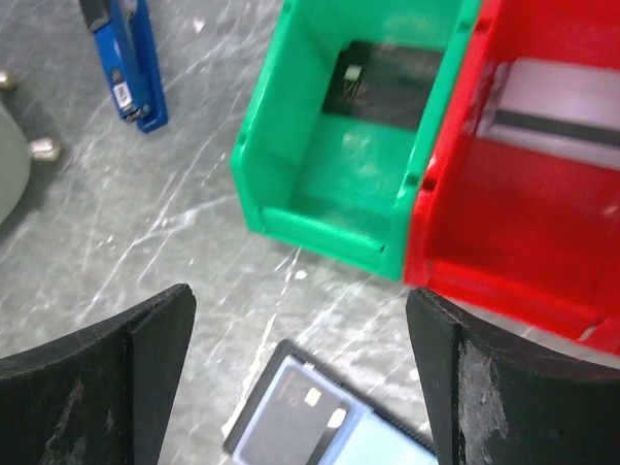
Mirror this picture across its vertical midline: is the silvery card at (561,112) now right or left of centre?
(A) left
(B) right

A

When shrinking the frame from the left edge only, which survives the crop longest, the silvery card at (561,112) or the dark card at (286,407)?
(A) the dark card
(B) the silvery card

B

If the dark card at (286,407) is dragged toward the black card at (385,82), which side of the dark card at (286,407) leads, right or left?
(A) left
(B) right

B

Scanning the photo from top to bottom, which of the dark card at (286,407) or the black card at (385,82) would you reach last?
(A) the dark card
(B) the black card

A

